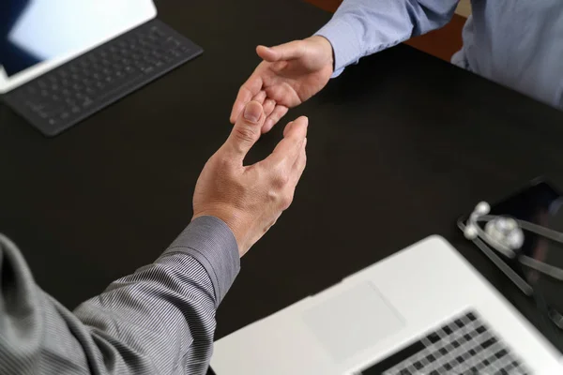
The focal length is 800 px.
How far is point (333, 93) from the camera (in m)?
1.243
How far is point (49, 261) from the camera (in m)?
1.036
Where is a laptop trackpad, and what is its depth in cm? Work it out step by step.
Pixel: (353, 321)
Edge pixels: (312, 331), (396, 311)
Apparent size = √((396 − 312)² + (331 − 311)²) = 86 px
True size ≈ 10.3 cm
Distance from the camera = focal length × true size / apparent size = 800 × 10.3 / 86 = 95.8 cm
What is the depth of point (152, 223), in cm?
107.2
